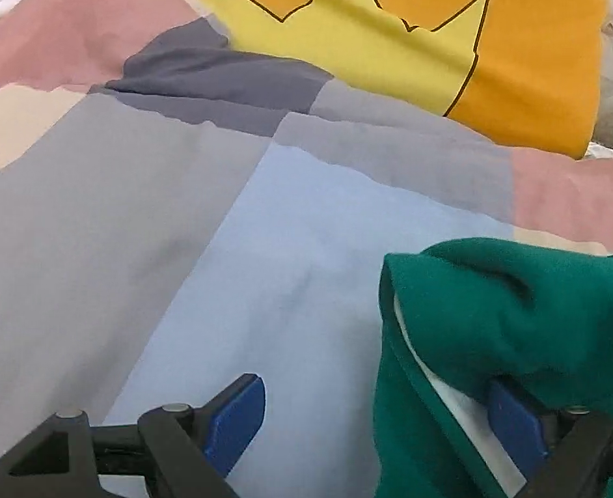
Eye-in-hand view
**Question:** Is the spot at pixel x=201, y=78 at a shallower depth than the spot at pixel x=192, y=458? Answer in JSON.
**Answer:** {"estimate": false}

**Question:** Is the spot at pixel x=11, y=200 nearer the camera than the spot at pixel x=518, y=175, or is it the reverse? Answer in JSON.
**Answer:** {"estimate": "spot at pixel x=11, y=200"}

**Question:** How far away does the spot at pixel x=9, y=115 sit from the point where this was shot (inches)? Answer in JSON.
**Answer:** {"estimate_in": 12.4}

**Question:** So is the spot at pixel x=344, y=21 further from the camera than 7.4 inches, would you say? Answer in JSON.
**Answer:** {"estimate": true}

